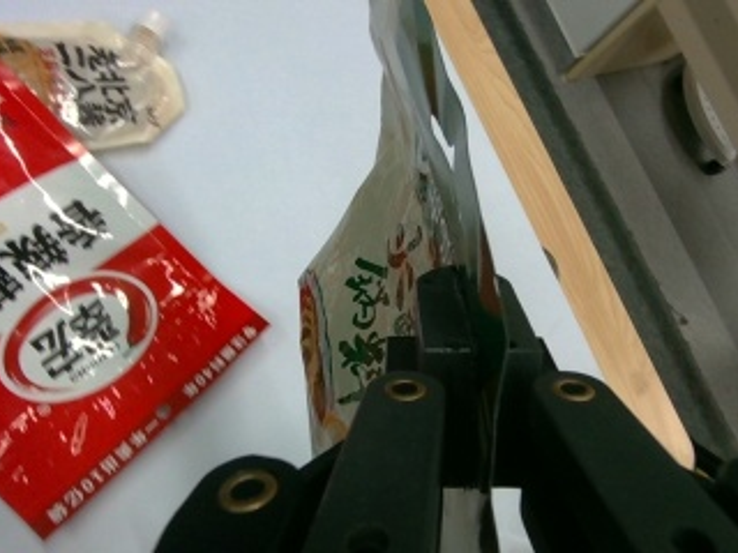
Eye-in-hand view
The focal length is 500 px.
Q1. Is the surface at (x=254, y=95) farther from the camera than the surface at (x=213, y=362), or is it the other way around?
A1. the surface at (x=254, y=95)

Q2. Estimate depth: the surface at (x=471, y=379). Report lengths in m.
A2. 0.078m

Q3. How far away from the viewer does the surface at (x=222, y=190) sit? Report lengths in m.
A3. 0.363m

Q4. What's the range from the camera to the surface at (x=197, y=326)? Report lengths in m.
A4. 0.324m

